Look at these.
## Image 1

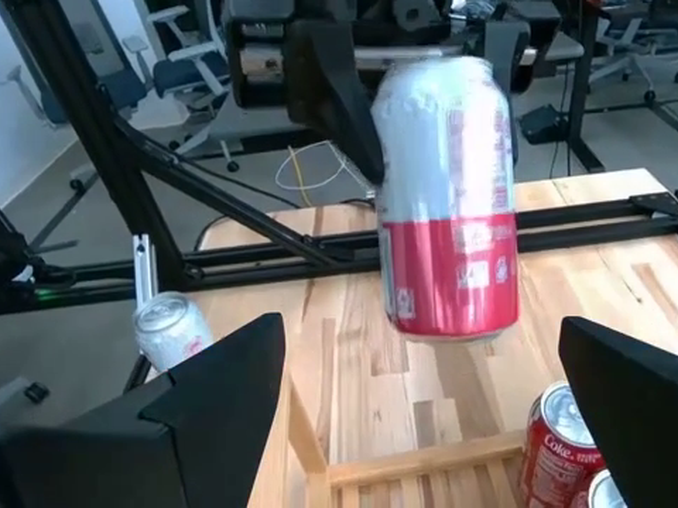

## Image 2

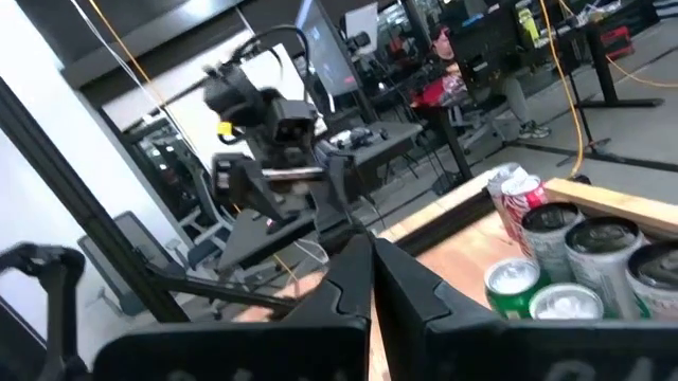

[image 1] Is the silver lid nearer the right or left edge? right
